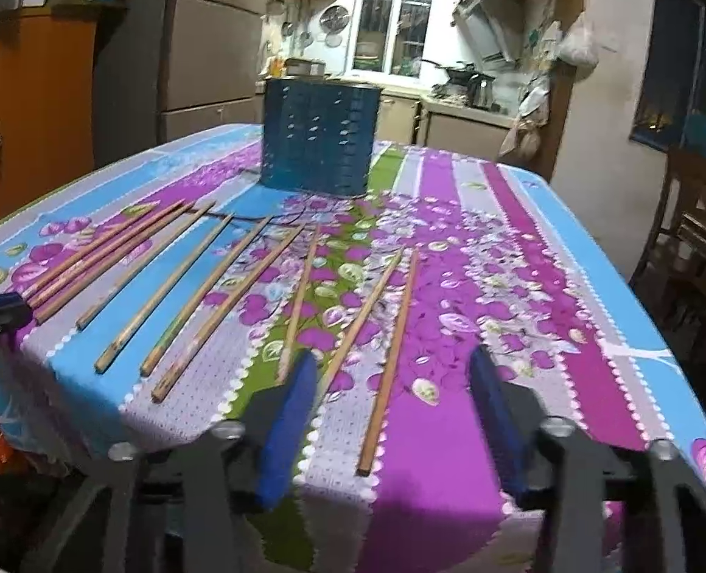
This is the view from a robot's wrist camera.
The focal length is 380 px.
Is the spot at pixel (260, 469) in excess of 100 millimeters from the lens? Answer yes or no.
No
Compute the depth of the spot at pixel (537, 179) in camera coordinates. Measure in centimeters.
71.7 centimeters
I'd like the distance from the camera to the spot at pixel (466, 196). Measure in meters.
0.526 meters
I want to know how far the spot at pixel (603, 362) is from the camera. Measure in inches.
9.1 inches
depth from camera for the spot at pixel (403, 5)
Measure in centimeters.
288.2 centimeters
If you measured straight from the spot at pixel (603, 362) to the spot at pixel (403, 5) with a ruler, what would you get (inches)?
152.3 inches
